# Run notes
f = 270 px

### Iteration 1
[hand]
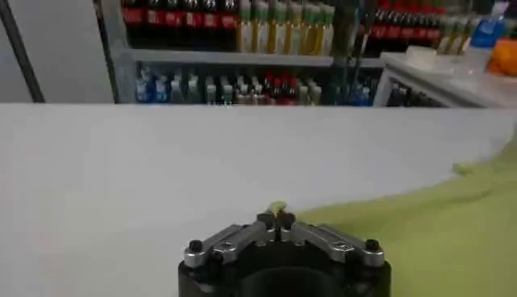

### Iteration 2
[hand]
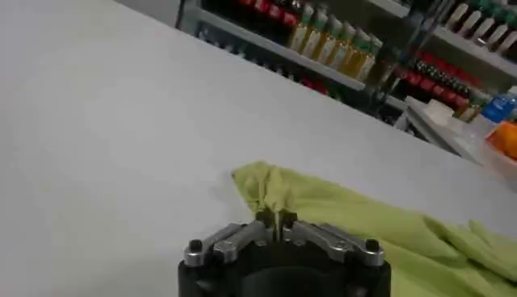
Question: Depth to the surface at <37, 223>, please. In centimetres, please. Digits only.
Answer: 16.0

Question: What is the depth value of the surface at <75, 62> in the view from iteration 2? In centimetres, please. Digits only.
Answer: 32.2

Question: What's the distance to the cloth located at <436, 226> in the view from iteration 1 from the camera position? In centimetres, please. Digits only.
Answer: 26.6

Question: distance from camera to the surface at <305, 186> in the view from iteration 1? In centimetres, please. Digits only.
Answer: 30.8

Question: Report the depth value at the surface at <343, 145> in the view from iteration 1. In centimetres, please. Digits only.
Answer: 39.7

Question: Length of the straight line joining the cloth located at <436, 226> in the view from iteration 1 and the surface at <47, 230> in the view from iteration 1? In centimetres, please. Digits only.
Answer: 36.3

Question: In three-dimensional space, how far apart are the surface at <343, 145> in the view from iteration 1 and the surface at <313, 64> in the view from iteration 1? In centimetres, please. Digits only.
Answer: 90.1

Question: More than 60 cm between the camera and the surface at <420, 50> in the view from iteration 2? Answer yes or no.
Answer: Yes

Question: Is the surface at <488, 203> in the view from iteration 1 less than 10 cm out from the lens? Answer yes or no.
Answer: No

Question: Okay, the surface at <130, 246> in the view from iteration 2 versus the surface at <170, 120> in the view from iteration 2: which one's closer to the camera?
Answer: surface at <130, 246> in the view from iteration 2

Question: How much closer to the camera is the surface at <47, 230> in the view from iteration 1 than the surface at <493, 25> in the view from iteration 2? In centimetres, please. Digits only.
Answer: 97.6

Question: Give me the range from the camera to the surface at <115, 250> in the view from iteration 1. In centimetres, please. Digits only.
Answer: 21.7

